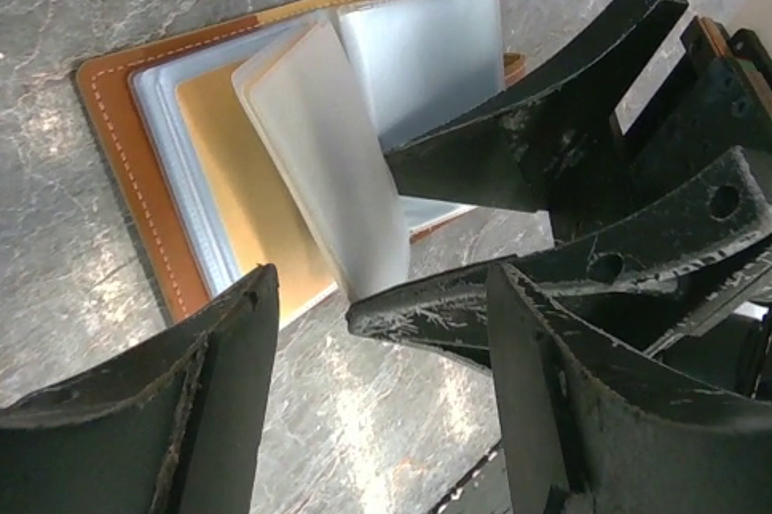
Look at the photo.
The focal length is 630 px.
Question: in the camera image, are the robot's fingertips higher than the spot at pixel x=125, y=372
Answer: yes

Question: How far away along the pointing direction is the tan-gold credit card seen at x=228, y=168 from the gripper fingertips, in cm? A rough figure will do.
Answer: around 5 centimetres

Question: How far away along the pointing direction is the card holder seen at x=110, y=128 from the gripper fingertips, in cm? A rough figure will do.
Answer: around 4 centimetres

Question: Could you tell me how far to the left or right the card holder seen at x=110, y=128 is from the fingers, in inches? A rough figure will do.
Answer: 3 inches left

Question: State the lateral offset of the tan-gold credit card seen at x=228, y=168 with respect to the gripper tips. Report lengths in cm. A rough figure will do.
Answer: 5 centimetres left

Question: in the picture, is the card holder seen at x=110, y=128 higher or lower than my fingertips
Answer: higher

